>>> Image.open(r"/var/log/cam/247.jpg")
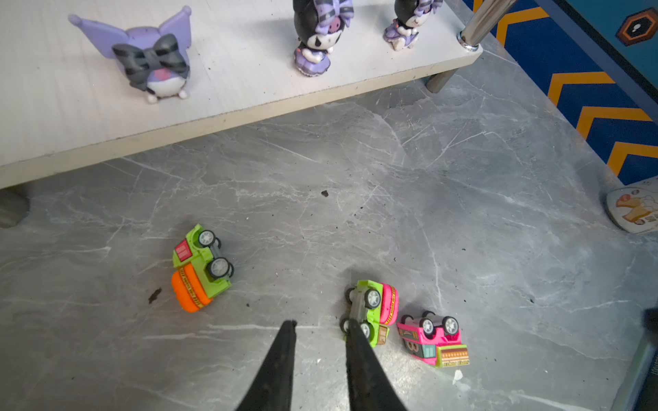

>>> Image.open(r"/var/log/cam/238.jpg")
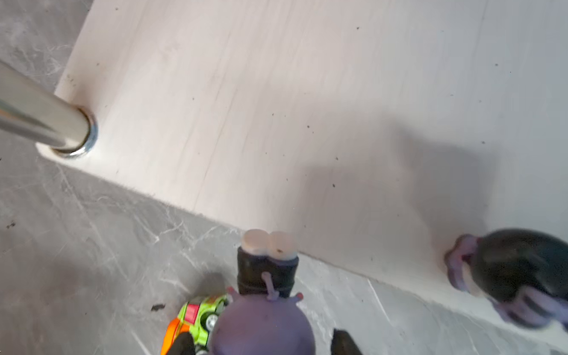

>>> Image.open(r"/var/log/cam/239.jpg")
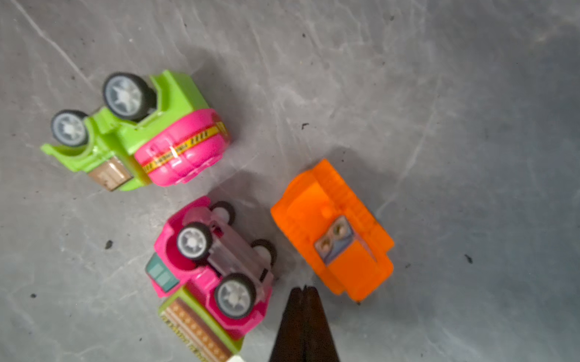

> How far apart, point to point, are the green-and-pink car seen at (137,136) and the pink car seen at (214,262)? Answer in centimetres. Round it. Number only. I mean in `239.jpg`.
5
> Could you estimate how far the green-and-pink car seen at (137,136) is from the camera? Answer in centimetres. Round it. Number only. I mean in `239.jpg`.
8
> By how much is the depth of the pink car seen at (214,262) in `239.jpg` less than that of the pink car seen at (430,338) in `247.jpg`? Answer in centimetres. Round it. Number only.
10
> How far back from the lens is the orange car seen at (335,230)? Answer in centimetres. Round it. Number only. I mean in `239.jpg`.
8
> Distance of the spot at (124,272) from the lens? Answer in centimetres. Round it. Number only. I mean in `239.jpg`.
12
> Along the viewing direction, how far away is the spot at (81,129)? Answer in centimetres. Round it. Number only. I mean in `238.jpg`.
16
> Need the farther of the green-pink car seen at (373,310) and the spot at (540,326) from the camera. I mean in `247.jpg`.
spot at (540,326)
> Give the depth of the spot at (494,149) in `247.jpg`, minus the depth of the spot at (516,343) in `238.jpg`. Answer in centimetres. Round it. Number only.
11
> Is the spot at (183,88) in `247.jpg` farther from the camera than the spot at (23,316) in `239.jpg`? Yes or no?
yes
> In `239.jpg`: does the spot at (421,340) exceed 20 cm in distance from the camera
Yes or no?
no
